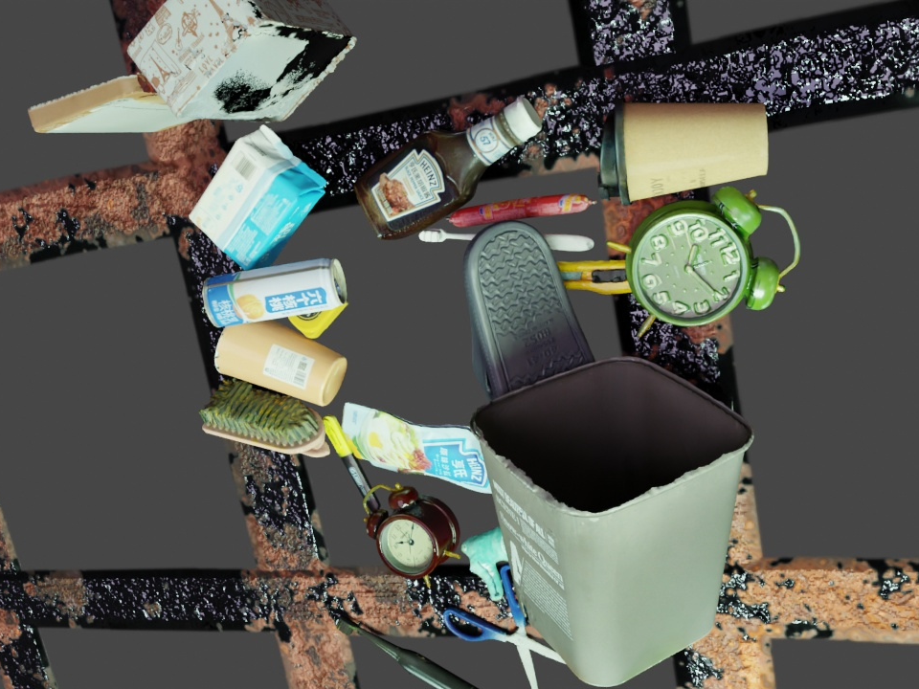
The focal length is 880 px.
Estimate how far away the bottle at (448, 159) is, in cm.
85.2
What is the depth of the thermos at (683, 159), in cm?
76.3
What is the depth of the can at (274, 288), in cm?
90.2
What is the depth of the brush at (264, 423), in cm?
98.1
